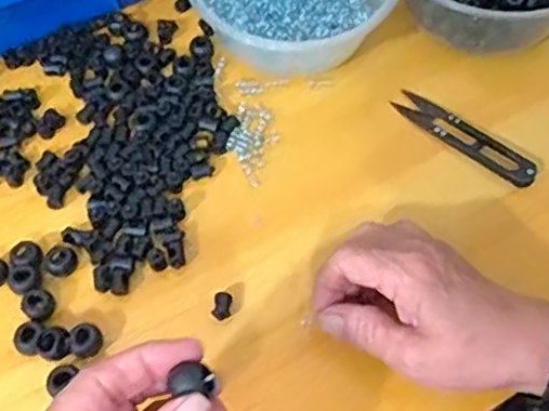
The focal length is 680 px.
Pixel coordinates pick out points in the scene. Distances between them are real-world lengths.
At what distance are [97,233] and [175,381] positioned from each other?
0.521 ft

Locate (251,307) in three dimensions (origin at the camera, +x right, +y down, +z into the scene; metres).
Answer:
(-0.012, 0.056, 0.376)

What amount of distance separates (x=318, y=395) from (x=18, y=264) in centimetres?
18.0

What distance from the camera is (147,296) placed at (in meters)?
0.38

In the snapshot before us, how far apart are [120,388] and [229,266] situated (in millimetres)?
141

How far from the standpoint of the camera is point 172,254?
38.6cm

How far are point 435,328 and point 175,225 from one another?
0.531 ft

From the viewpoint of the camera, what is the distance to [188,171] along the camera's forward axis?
0.42 m

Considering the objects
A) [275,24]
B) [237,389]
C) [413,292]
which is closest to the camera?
[413,292]

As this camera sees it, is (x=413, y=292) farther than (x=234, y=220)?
No

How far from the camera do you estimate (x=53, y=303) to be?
1.224 feet

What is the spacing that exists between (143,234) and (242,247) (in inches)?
2.26

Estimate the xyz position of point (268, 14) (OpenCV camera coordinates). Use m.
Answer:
(-0.004, -0.130, 0.466)

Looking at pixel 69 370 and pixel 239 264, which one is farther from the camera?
pixel 239 264

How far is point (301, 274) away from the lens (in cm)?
38.6

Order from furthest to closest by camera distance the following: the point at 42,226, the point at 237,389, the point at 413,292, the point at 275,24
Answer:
the point at 275,24 → the point at 42,226 → the point at 237,389 → the point at 413,292

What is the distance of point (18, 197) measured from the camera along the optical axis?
1.359 feet

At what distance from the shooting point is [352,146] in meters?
0.44

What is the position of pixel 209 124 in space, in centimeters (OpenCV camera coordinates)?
(-4.2, -5.2, 43.9)

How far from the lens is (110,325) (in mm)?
372

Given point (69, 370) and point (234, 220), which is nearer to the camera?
point (69, 370)

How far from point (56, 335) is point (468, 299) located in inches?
8.19

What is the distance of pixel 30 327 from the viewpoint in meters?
0.36
